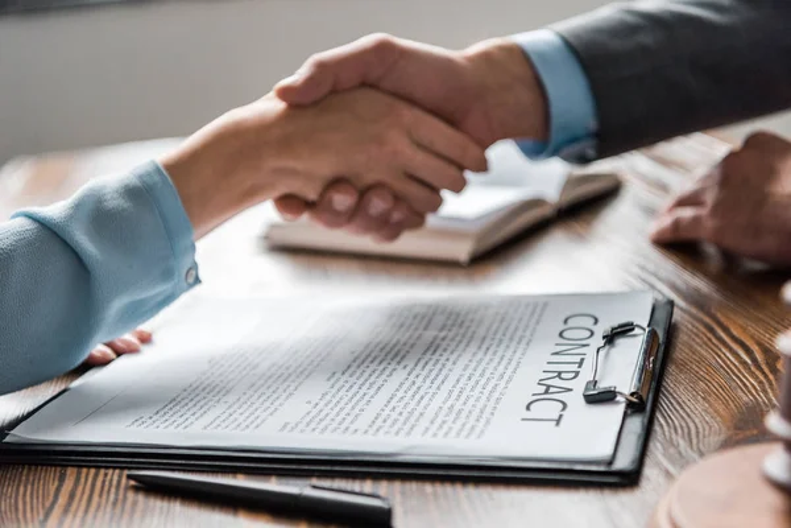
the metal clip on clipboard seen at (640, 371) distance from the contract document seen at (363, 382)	5.1 in.
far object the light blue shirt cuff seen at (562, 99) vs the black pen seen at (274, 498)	The light blue shirt cuff.
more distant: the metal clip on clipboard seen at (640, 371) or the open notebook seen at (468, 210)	The open notebook.
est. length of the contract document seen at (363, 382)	11.6 in.
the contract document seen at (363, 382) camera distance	28.6 in.
